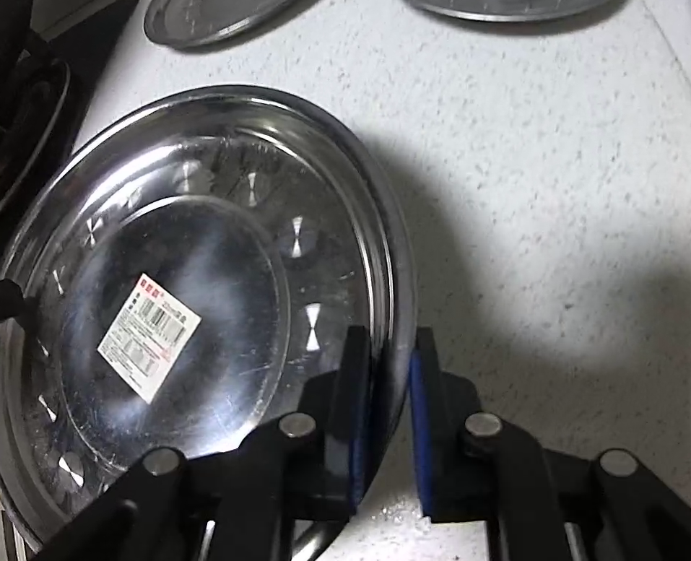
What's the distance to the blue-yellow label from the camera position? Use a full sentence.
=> No blue-yellow label in view, so I can't say.
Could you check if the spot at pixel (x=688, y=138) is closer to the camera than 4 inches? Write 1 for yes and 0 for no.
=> 0
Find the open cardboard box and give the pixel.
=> This photo doesn't show any open cardboard box.
